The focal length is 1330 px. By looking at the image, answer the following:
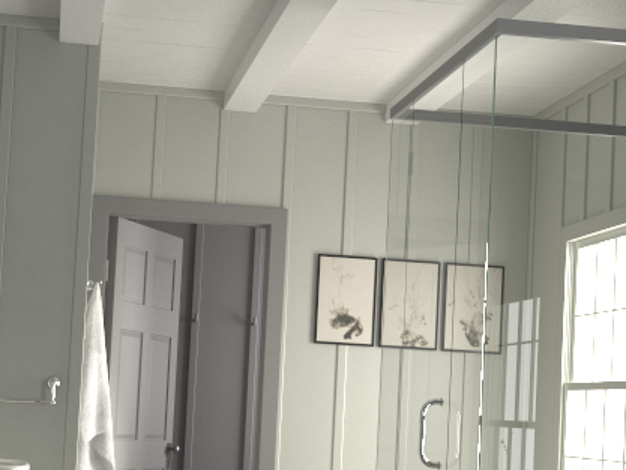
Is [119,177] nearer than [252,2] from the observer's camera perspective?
No

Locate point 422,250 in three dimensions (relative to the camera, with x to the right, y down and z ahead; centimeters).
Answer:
(38, 6, 471)

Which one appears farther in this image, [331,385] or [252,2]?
[331,385]

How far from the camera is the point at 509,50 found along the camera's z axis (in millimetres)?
4121

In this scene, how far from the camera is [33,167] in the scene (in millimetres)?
5630

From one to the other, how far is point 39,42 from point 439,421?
2527 mm

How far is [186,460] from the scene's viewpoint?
7.90m

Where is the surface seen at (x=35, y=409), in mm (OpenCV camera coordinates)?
(-1174, 735, 5504)

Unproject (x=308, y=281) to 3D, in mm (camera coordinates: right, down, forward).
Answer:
(-26, 242, 6855)

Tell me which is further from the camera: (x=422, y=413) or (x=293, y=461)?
(x=293, y=461)

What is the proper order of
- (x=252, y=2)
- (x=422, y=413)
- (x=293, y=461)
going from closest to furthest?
(x=422, y=413) → (x=252, y=2) → (x=293, y=461)

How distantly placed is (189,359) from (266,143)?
170 cm

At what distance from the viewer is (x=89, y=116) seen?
570 cm

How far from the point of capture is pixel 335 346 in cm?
684

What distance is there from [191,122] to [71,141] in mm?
1245

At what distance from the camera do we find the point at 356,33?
5.81 meters

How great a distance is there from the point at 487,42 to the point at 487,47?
0.01m

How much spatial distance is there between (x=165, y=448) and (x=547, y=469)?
364cm

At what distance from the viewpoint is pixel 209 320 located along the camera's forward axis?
804 centimetres

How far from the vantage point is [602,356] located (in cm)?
406

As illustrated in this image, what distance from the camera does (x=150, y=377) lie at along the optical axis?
7089 mm

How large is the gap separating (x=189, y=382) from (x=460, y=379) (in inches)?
157

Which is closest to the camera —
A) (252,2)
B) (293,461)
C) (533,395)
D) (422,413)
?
(533,395)
